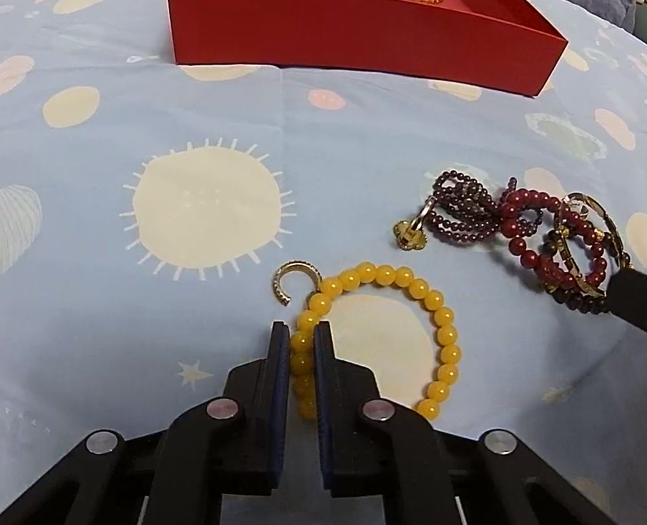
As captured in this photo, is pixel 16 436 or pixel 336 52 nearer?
pixel 16 436

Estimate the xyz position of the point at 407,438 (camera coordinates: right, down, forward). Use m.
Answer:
(0.016, 0.033, 0.068)

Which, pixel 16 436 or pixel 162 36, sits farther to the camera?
pixel 162 36

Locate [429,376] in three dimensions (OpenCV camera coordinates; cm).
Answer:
(3.7, 4.0, 13.2)

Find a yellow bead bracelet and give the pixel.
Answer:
(440, 319)

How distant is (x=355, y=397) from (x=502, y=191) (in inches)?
5.55

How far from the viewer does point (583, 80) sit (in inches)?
10.66

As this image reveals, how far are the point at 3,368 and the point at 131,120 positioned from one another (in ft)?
0.42

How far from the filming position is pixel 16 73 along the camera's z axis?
0.568ft

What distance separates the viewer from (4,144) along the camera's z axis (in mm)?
148

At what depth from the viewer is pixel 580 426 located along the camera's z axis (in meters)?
0.13

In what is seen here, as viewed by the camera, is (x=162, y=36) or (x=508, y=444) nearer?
(x=508, y=444)

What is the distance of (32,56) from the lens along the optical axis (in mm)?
183

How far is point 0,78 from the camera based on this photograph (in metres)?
0.17

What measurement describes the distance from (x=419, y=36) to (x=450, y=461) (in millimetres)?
203

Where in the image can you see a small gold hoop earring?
(293, 278)

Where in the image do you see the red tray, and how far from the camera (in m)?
[364,26], 0.180 m

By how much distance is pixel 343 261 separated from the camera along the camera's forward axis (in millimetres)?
148

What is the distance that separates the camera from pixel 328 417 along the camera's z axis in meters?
0.08

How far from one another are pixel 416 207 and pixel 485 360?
2.78 inches
